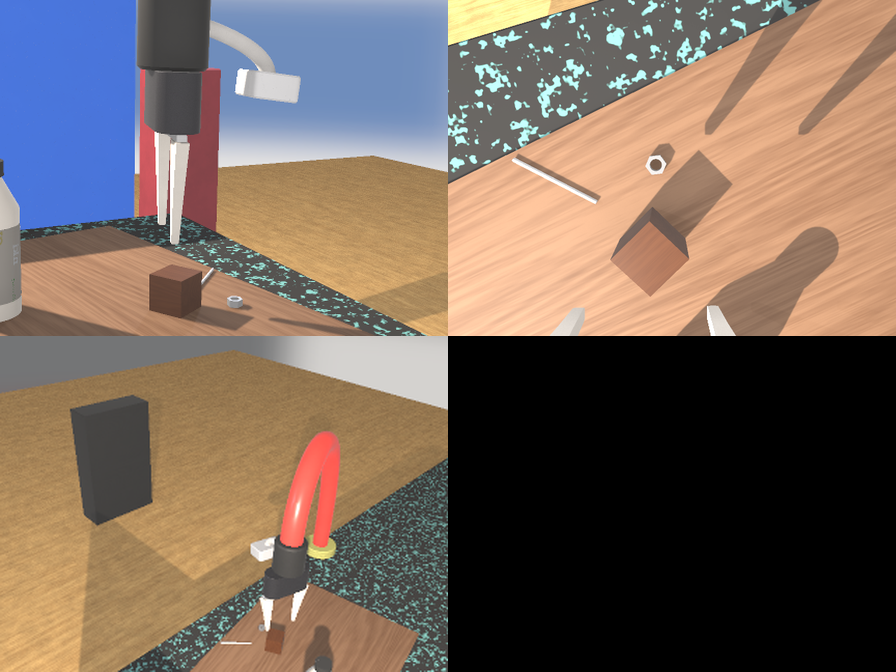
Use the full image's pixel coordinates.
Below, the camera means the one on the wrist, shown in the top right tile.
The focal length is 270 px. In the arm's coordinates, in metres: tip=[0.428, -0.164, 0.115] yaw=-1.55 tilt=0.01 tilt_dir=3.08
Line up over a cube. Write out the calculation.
Cube: pixel (651, 252)
Spot straight below the gripper: (650, 272)
Offset right in the picture ≈ 0.000 m
Offset up in the picture ≈ 0.014 m
Picture right, in the arm's axes = (cos(yaw), sin(yaw)) = (cos(-1.55), sin(-1.55)) = (0.021, -1.000)
Picture up, in the arm's axes = (-sin(yaw), cos(yaw)) = (1.000, 0.021)
Move = offset right × picture right + offset up × picture up = 0.000 × (0.021, -1.000) + 0.014 × (1.000, 0.021) = (0.014, 0.000) m
New position = tip + move = (0.428, -0.164) + (0.014, 0.000) = (0.442, -0.164) m
Distance to move = √(0.014² + 0.000²) = 0.014 m
Lined up before the move (within 0.02 m)? 0.014 < 0.02, so yes
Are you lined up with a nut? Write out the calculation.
Nut: pixel (651, 168)
Spot straight below the gripper: (650, 272)
Offset right in the picture ≈ -0.001 m
Offset up in the picture ≈ 0.062 m
Picture right, in the arm's axes = (cos(yaw), sin(yaw)) = (cos(-1.55), sin(-1.55)) = (0.021, -1.000)
Picture up, in the arm's axes = (-sin(yaw), cos(yaw)) = (1.000, 0.021)
Move = offset right × picture right + offset up × picture up = -0.001 × (0.021, -1.000) + 0.062 × (1.000, 0.021) = (0.062, 0.002) m
New position = tip + move = (0.428, -0.164) + (0.062, 0.002) = (0.490, -0.162) m
Distance to move = √(0.062² + 0.002²) = 0.062 m
Lined up (within 0.02 m)? 0.062 ≥ 0.02, so no
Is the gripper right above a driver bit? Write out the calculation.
Driver bit: pixel (554, 180)
Spot straight below the gripper: (650, 272)
Offset right in the picture ≈ -0.069 m
Offset up in the picture ≈ 0.053 m
Picture right, in the arm's axes = (cos(yaw), sin(yaw)) = (cos(-1.55), sin(-1.55)) = (0.021, -1.000)
Picture up, in the arm's axes = (-sin(yaw), cos(yaw)) = (1.000, 0.021)
Move = offset right × picture right + offset up × picture up = -0.069 × (0.021, -1.000) + 0.053 × (1.000, 0.021) = (0.052, 0.070) m
New position = tip + move = (0.428, -0.164) + (0.052, 0.070) = (0.480, -0.094) m
Distance to move = √(0.052² + 0.070²) = 0.087 m
Lined up (within 0.02 m)? 0.087 ≥ 0.02, so no
